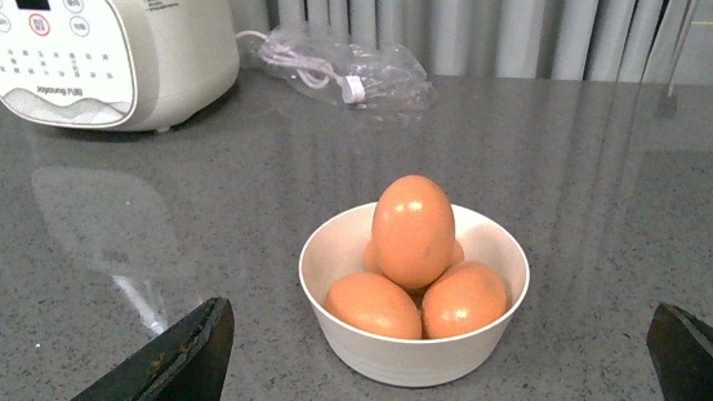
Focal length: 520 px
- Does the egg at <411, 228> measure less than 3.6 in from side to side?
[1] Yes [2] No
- 1
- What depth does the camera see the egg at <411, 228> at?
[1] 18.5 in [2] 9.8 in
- 2
